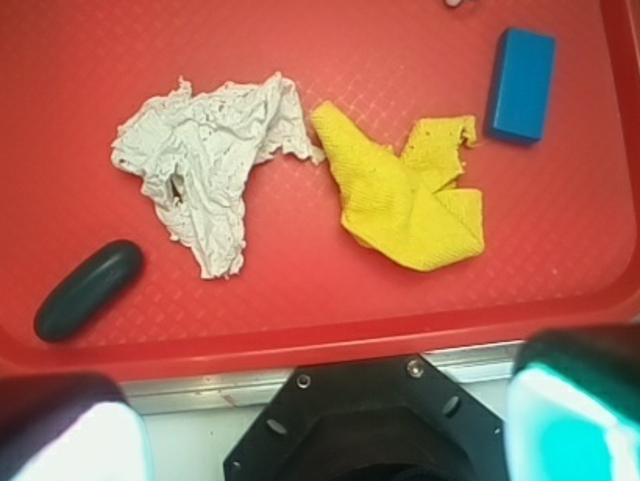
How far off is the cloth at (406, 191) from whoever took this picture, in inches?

Close to 10.1 inches.

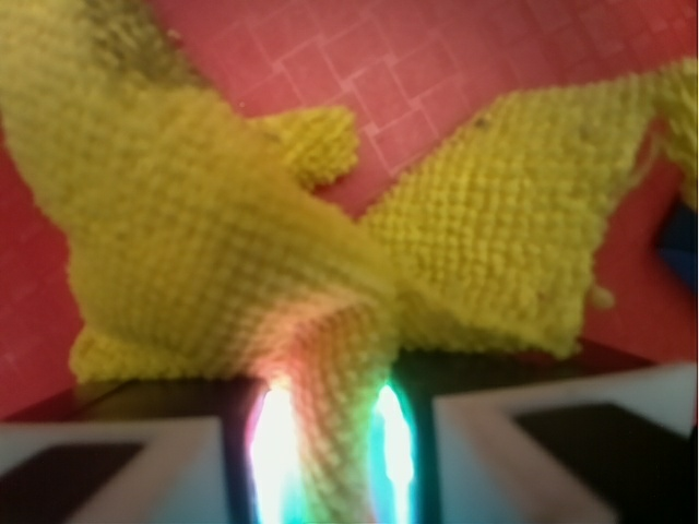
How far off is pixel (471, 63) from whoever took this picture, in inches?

Close to 2.7 inches.

